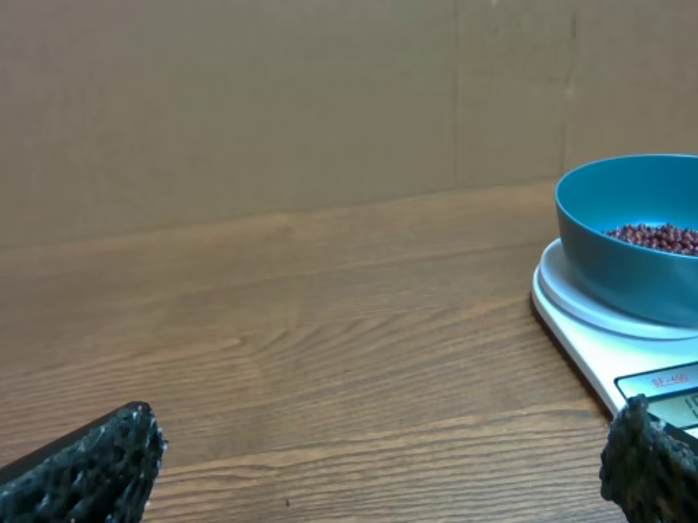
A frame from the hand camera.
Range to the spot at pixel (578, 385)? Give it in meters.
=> About 0.301 m from the camera.
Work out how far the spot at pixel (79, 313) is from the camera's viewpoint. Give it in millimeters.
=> The camera is 475 mm from the spot at pixel (79, 313).
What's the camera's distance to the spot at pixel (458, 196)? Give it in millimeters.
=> Roughly 590 mm.
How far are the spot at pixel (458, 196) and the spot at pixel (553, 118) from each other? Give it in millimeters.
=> Roughly 158 mm in a straight line.
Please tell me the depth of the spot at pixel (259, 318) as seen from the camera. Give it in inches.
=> About 16.5 in.
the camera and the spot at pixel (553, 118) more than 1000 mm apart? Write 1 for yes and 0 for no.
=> 0
